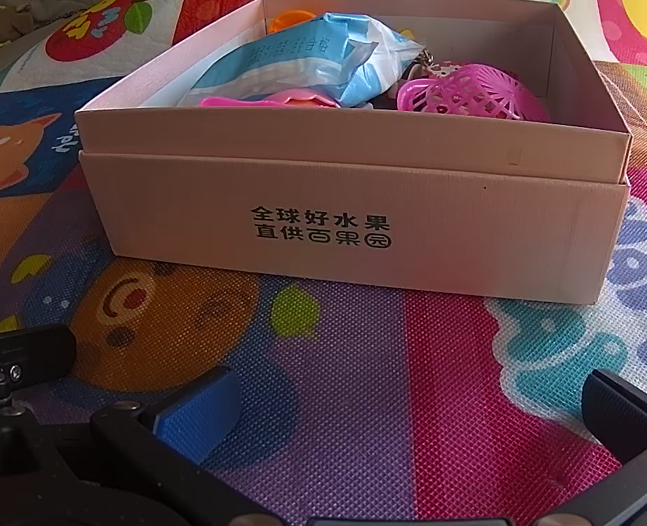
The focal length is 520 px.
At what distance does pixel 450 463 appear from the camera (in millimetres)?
134

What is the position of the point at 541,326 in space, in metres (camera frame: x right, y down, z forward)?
(0.074, 0.022, 0.168)

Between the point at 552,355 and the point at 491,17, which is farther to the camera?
the point at 491,17

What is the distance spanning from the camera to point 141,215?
0.199 m

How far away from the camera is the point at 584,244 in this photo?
0.155 metres

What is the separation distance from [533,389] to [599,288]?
0.153ft

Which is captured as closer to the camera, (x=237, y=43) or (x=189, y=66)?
(x=189, y=66)

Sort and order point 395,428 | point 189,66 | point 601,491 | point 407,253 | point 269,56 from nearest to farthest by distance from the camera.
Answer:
point 601,491 → point 395,428 → point 407,253 → point 269,56 → point 189,66

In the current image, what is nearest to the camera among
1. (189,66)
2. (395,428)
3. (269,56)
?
(395,428)

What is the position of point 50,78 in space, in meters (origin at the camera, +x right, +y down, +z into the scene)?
(-0.275, -0.175, 0.442)

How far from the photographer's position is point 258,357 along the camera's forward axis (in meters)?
0.173

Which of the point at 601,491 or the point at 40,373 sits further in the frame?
the point at 40,373

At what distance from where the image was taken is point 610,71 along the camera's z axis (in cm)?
36.1

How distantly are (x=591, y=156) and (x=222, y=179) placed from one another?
0.120 metres

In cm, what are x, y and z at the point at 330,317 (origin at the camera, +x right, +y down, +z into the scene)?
(0.2, 1.9, 18.3)

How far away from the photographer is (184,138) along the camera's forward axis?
0.172m

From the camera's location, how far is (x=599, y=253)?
0.155m

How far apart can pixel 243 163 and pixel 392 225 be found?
0.053 metres

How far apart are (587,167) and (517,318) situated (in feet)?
0.193

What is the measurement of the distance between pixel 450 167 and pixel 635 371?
3.57 inches

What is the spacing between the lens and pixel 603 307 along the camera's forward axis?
0.555 feet

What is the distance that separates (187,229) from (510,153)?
0.395 feet

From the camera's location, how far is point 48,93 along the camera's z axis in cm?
42.9
